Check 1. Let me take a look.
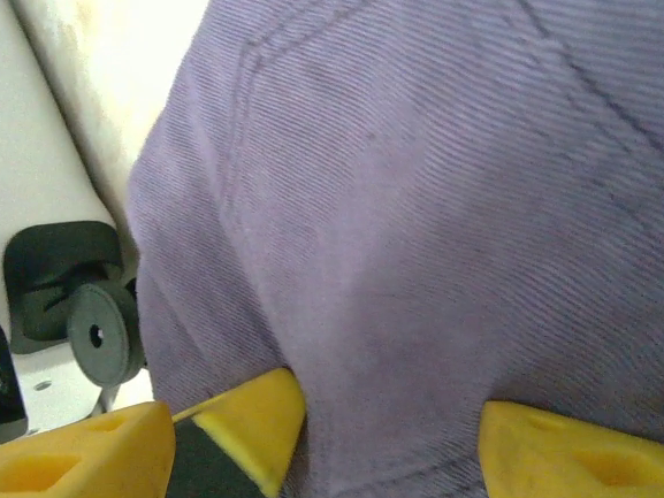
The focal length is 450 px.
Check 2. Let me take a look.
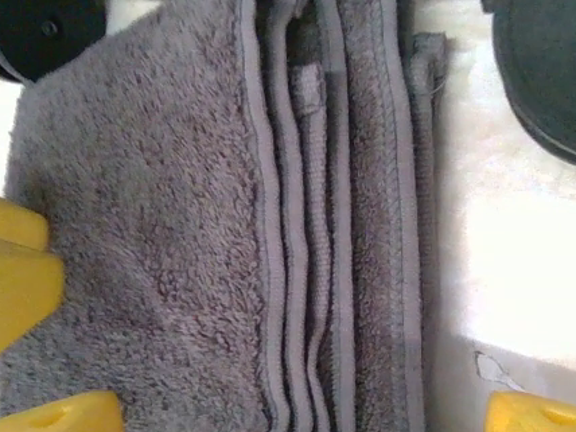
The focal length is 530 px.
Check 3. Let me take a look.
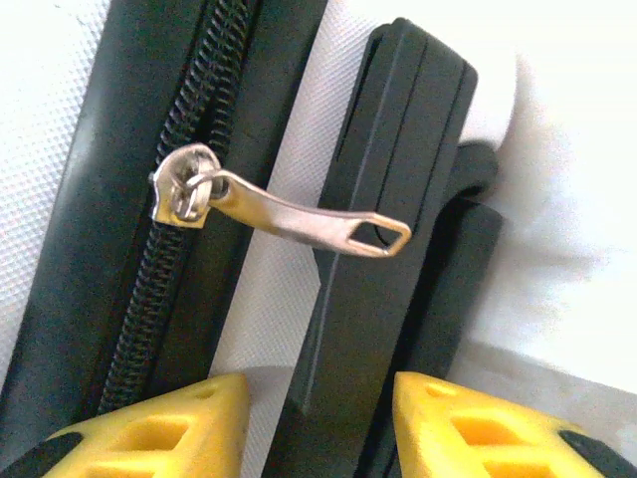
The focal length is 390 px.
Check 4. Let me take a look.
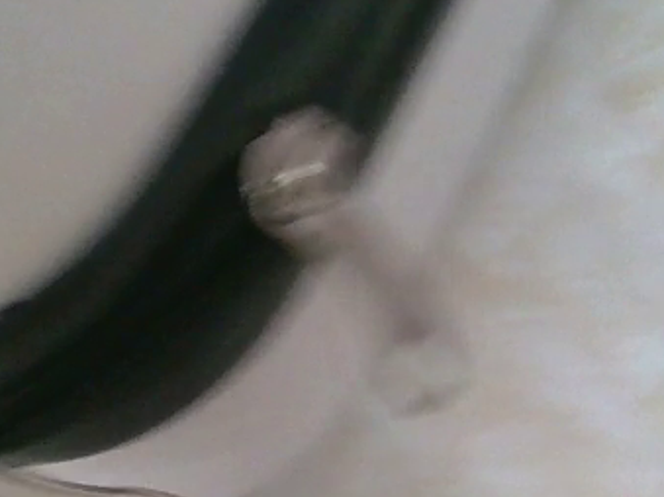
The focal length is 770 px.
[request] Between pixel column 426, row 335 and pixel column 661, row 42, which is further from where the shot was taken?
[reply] Pixel column 661, row 42.
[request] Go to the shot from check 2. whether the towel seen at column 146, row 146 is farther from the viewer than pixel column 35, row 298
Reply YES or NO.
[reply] YES.
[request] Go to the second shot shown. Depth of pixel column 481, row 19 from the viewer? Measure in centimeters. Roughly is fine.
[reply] About 16 centimetres.
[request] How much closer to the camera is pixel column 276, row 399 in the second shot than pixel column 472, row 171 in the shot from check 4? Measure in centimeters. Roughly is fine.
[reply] 8 centimetres.
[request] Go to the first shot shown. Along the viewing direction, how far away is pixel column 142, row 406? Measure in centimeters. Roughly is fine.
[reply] About 9 centimetres.
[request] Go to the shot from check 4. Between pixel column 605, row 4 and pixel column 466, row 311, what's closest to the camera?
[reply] Pixel column 466, row 311.
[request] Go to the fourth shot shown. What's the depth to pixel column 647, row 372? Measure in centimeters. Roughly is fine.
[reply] About 19 centimetres.
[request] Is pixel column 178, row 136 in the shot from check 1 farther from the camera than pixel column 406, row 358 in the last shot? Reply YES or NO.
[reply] NO.
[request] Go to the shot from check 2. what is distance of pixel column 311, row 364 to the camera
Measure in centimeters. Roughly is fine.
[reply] About 15 centimetres.
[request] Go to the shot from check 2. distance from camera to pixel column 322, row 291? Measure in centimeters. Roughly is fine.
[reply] About 15 centimetres.
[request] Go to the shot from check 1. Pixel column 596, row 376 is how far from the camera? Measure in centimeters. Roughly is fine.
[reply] About 8 centimetres.
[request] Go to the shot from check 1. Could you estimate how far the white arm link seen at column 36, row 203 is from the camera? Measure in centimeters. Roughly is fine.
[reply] About 26 centimetres.
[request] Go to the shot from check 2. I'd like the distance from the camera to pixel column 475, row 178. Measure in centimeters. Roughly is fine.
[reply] About 16 centimetres.
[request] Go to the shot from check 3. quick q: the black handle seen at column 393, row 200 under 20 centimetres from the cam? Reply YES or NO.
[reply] YES.
